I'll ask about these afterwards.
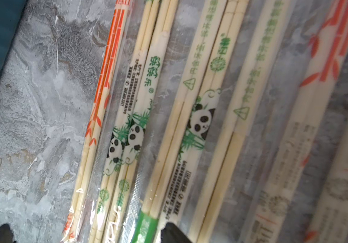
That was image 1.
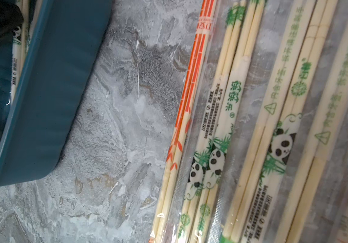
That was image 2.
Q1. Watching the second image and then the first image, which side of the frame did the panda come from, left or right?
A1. Right.

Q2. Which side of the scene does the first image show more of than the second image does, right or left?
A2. Right.

